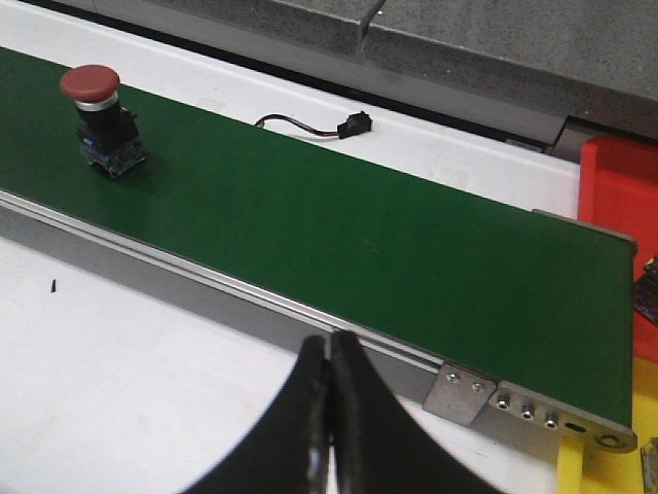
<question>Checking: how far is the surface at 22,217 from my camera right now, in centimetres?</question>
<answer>The depth is 44.7 centimetres.</answer>
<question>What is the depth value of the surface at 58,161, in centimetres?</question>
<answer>About 39.6 centimetres from the camera.</answer>
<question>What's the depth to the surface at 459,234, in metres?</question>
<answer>About 0.373 metres.</answer>
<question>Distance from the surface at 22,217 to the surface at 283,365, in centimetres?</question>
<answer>Straight line: 27.0 centimetres.</answer>
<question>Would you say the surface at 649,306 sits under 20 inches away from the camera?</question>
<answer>Yes</answer>
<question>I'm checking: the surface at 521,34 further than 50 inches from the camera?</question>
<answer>No</answer>
